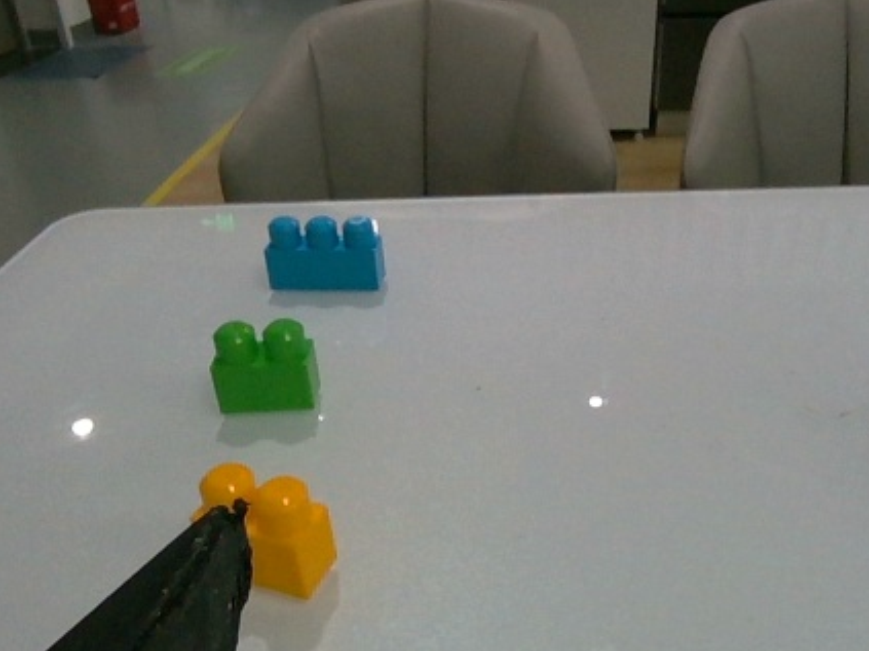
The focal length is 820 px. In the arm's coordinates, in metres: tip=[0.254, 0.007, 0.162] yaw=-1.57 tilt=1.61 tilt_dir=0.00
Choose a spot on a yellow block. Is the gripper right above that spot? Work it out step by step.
Yellow block: at (270, 524)
Spot straight below the gripper: below the picture
Error right in the picture ~ -0.107 m
Error up in the picture ~ 0.227 m
Picture right, in the arm's axes = (cos(yaw), sin(yaw)) = (cos(-1.57), sin(-1.57)) = (0.001, -1.000)
Picture up, in the arm's axes = (-sin(yaw), cos(yaw)) = (1.000, 0.001)
Move = error right * picture right + error up * picture up = -0.107 * (0.001, -1.000) + 0.227 * (1.000, 0.001) = (0.227, 0.107) m
Target = tip + move = (0.254, 0.007) + (0.227, 0.107) = (0.481, 0.114) m
Length of the move = sqrt(0.227**2 + 0.107**2) = 0.251 m
Lined up (within 0.02 m)? 0.251 >= 0.02, so no
